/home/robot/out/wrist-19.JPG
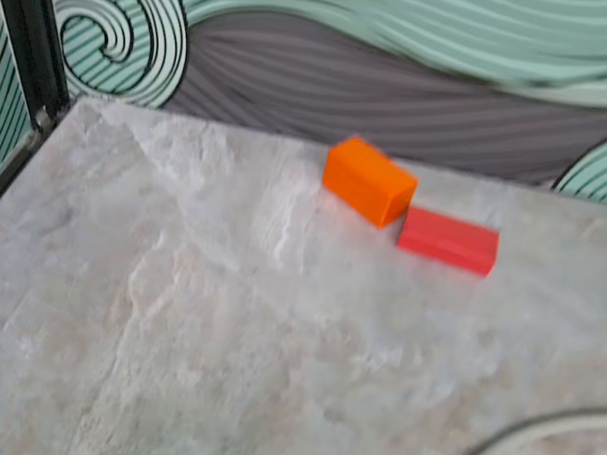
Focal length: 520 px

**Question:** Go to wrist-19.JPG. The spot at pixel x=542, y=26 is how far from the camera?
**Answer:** ~43.4 centimeters

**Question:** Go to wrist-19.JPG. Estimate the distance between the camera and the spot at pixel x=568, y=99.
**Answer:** ~45.8 centimeters

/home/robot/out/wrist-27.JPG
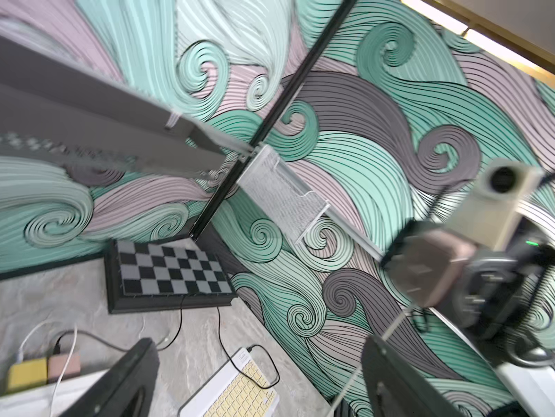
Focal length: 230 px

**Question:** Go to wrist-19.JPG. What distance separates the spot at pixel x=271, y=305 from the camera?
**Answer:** ~32.4 centimeters

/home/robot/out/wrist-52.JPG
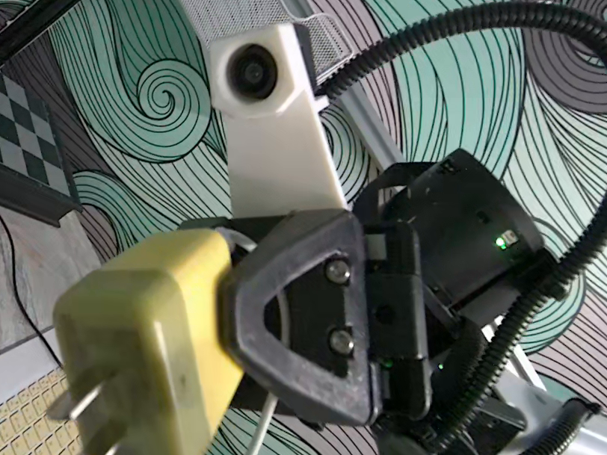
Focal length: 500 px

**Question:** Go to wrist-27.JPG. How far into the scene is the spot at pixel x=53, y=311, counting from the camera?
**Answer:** ~40.1 centimeters

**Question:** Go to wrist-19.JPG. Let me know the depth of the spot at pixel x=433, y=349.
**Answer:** ~32.2 centimeters

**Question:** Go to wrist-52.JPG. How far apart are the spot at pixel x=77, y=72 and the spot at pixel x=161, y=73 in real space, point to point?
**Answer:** ~13.8 centimeters

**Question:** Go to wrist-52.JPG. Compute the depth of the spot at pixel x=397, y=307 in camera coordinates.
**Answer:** ~20.4 centimeters

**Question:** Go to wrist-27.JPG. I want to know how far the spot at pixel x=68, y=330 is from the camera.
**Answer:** ~39.6 centimeters

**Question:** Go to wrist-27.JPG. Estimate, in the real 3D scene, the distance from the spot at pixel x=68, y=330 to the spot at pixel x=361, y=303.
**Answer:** ~74.1 centimeters

